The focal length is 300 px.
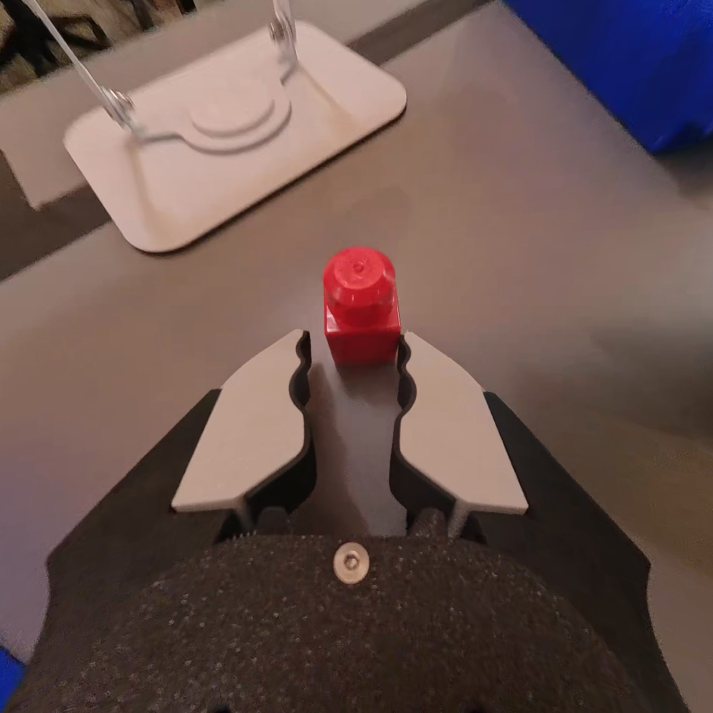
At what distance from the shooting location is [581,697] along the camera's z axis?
1.46 inches

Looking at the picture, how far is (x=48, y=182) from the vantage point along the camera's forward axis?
8.53 inches

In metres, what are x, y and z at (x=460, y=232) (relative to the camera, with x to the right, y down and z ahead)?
(0.063, -0.076, 0.182)

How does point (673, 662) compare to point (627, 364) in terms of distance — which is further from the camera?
point (627, 364)

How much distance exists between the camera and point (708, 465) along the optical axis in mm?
131

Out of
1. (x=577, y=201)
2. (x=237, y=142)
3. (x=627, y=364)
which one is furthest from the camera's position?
(x=237, y=142)

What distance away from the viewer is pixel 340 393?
152mm

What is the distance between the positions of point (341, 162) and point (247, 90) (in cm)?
9.7

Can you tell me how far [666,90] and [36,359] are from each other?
391 mm

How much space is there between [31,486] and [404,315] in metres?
0.20

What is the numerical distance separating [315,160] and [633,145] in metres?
0.21

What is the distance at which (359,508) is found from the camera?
0.436ft

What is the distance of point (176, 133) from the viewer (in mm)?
216

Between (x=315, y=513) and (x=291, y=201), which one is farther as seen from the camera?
(x=291, y=201)

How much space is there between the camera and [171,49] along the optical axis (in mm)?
268

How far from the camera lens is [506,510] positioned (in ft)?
0.20

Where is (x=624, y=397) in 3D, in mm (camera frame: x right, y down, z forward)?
(128, 20, 143)
